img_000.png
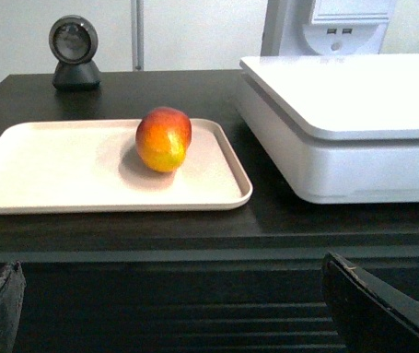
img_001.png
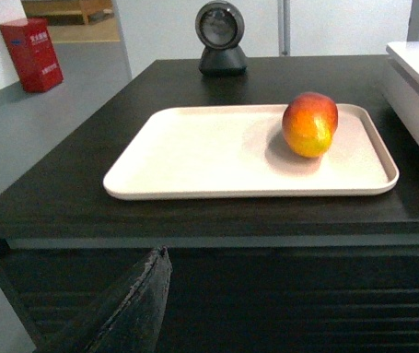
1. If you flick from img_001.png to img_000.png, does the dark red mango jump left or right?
left
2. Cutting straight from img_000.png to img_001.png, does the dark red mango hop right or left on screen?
right
